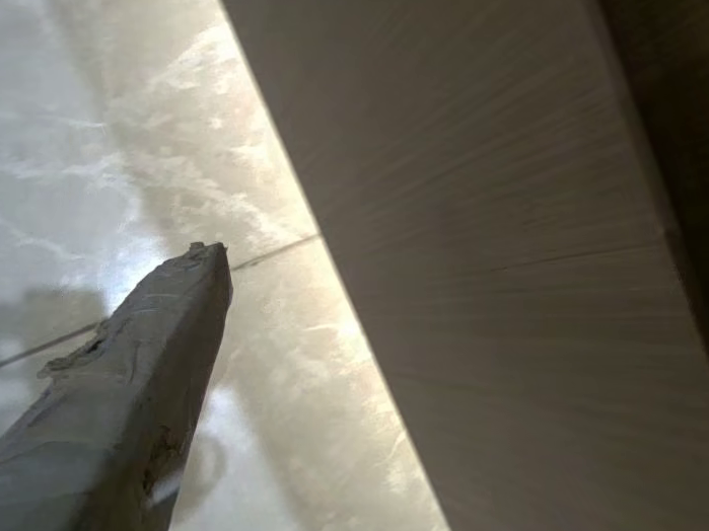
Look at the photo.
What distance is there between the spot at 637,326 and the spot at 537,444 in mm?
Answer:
about 99mm
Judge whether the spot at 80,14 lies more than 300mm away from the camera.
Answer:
yes
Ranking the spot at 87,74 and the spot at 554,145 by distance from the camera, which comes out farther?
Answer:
the spot at 87,74
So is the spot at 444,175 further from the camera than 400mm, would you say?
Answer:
no
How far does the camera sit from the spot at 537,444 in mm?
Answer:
about 262mm
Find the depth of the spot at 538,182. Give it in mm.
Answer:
about 199mm
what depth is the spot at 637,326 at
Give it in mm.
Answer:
about 181mm
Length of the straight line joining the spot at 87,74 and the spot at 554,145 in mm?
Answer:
about 513mm
